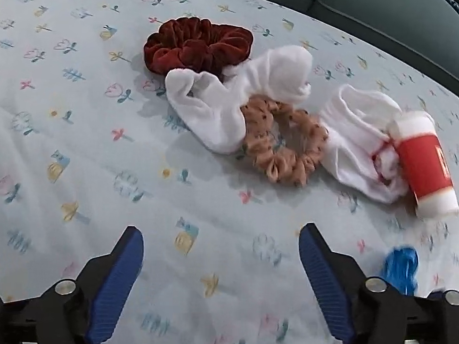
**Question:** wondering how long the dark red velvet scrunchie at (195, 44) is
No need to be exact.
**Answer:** approx. 0.09 m

